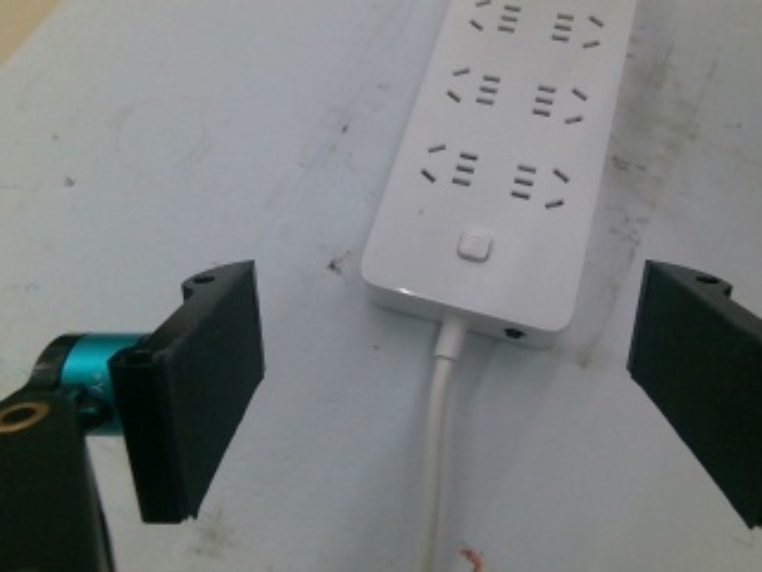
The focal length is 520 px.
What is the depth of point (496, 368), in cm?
22.2
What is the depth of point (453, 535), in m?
0.203
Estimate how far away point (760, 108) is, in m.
0.251
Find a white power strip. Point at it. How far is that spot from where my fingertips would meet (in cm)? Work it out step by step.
Where the fingertips would meet: pixel (444, 320), depth: about 11.4 cm
White power strip: pixel (475, 249), depth: about 20.6 cm
Ahead = object depth - fingertip depth = 20.6 - 11.4 = 9.2 cm
Right of the fingertips: about 2.0 cm
Down from the fingertips: about -2.2 cm
Straight-line distance = sqrt(ahead^2 + right^2 + down^2) = sqrt(9.2^2 + 2.0^2 + (-2.2)^2) = 9.7 cm
